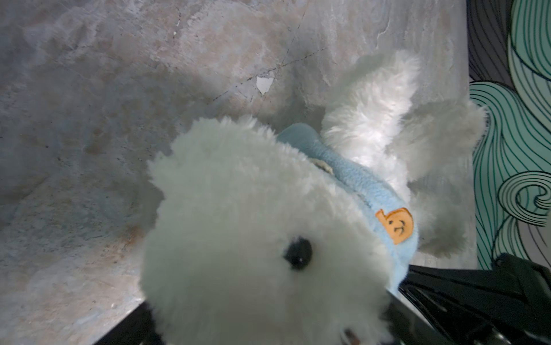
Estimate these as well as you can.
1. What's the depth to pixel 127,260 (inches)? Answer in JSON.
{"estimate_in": 5.0}
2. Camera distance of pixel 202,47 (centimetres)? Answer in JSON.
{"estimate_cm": 16.0}
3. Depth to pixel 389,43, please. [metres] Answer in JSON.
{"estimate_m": 0.305}
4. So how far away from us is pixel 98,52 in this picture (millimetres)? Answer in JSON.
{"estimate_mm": 126}
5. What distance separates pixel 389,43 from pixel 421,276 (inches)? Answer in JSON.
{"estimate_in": 12.0}
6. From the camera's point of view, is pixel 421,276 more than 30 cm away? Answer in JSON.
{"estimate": false}
